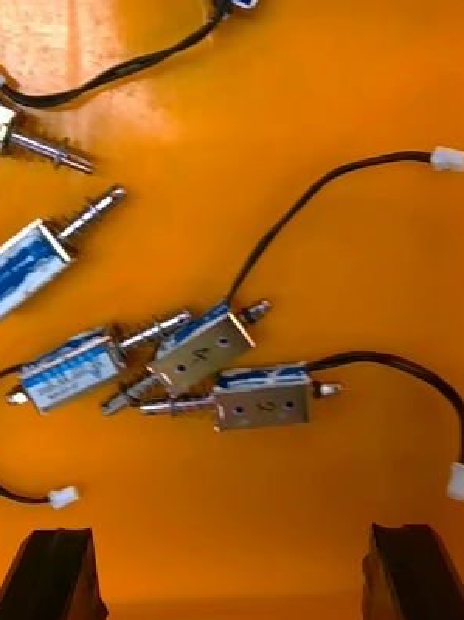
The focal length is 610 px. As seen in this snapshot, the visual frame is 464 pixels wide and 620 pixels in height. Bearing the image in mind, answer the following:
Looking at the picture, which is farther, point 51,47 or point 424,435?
point 424,435

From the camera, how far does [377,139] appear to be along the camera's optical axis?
17.8cm

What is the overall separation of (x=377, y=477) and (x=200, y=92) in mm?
138

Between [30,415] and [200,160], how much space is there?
0.316 ft

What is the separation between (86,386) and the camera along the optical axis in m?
0.180

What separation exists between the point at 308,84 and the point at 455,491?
0.478 feet

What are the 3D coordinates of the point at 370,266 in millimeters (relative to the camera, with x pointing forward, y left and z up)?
(189, -43, 14)

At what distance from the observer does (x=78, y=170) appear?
167 millimetres

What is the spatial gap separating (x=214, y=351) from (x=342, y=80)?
87 mm

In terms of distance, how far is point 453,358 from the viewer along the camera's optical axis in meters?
0.200

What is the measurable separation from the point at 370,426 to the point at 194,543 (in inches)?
2.81

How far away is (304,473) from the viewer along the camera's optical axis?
8.22 inches

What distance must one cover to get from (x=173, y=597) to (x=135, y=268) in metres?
0.117

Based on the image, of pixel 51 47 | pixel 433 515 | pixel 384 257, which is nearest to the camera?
pixel 51 47

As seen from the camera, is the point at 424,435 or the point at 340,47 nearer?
the point at 340,47

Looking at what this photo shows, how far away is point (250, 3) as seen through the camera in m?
0.153

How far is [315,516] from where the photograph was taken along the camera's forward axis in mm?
214

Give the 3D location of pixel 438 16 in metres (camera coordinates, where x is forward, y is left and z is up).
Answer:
(0.169, -0.060, 0.085)

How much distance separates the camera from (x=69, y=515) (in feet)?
0.681

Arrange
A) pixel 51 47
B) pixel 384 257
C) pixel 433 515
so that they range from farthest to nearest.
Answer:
pixel 433 515 → pixel 384 257 → pixel 51 47

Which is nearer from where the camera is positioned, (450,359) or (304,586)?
(450,359)

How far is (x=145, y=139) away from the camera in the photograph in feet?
0.567

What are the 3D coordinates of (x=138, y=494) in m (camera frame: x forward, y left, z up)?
(0.207, 0.031, -0.061)
